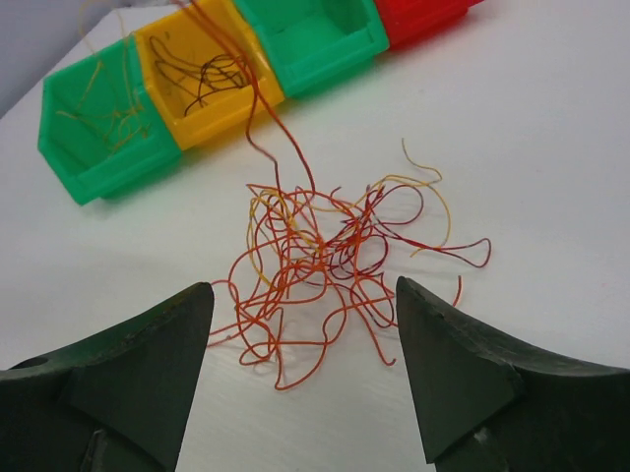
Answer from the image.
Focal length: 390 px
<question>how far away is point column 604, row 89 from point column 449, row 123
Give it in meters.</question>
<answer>approximately 0.130 meters</answer>
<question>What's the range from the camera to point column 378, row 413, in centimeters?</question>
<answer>approximately 24.3 centimeters</answer>
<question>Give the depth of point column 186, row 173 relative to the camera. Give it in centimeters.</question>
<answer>approximately 41.7 centimeters</answer>
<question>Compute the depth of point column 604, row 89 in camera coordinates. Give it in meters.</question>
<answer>approximately 0.330 meters</answer>
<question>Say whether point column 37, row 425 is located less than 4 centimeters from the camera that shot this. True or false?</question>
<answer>false</answer>
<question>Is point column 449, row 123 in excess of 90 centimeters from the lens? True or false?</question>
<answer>false</answer>
